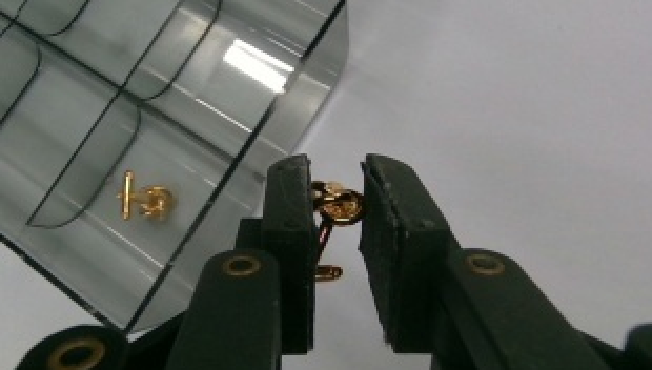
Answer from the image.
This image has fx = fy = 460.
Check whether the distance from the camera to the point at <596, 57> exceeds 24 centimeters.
no

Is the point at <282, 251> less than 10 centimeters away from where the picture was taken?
yes

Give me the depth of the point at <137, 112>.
Roughly 18.2 centimeters from the viewpoint.

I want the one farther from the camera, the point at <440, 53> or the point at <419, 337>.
That's the point at <440, 53>.

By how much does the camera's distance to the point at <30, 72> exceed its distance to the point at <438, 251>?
Depth difference is 11.9 centimeters.

